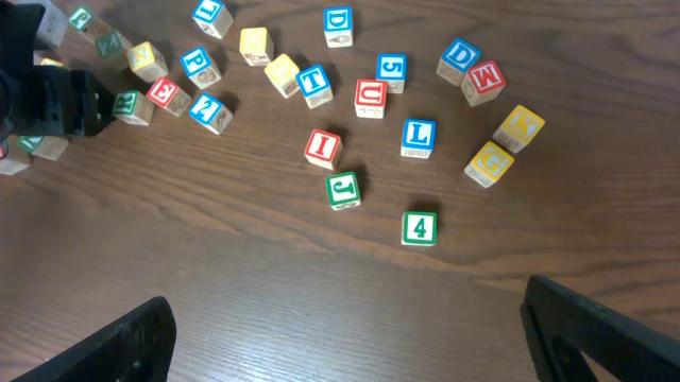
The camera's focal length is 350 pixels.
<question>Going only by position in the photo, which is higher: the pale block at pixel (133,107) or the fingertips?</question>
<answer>The pale block at pixel (133,107) is higher in the photo.</answer>
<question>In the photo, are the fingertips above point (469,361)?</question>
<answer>Yes.</answer>
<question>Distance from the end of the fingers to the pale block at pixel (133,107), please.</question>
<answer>It measures 39.1 centimeters.</answer>
